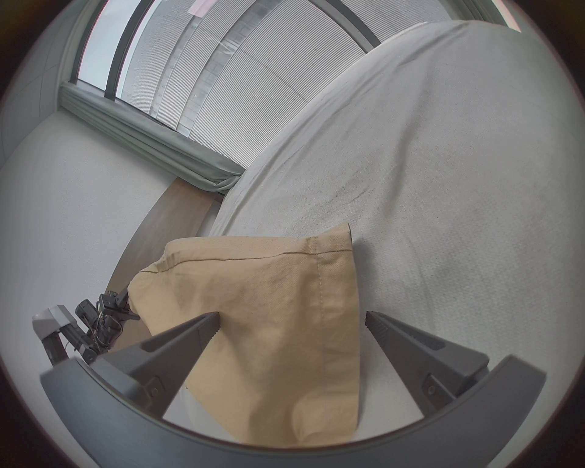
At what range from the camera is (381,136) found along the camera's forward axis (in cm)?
17.6

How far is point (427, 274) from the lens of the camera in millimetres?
85

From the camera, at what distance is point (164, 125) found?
3.080 ft

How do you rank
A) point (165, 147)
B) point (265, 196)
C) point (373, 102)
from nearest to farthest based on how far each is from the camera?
1. point (373, 102)
2. point (265, 196)
3. point (165, 147)

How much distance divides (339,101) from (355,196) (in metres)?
0.410

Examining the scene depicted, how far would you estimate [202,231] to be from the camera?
1.171 meters

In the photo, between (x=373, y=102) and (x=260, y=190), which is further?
(x=260, y=190)

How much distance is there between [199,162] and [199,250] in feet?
4.257

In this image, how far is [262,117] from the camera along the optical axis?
0.984 meters

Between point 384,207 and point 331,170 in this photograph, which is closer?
point 384,207

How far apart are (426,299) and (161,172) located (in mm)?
1678

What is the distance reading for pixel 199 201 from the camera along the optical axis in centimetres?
118.6

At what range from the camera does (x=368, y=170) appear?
17.0cm

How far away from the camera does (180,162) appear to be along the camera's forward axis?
1.029m

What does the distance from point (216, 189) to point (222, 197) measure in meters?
0.176

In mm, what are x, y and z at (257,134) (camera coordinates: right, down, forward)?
(-269, -772, 1080)

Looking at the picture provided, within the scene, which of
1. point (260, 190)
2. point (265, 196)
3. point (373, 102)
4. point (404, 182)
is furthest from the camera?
point (260, 190)

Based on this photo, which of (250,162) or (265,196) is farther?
(250,162)

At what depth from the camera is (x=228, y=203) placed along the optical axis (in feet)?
3.306

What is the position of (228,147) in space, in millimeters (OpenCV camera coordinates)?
(-527, -717, 1150)

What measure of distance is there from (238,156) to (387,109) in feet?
4.195

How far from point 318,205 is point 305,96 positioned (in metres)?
1.112

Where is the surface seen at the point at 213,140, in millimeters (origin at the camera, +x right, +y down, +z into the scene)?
(-647, -766, 1099)
